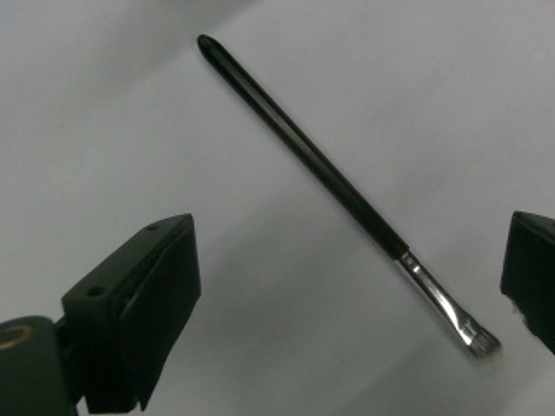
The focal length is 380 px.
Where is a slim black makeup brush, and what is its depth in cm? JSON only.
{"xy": [328, 179], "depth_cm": 13.4}
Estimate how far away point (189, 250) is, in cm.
9.2
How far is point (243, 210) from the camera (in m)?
0.134
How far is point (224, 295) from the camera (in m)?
0.133
